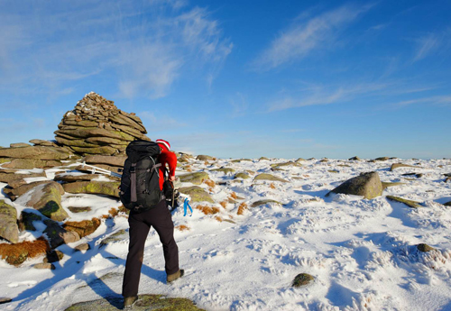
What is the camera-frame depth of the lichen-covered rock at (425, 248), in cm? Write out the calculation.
Edge pixels: (416, 247), (434, 248)
Actual size across the line of sight ≈ 39.0 cm
Size in the image = √((434 - 416)² + (248 - 247)²) = 18 px
Focal length ≈ 250 px
Depth = focal length · actual size / size in the image = 250 · 39.0 / 18 = 541.7 cm
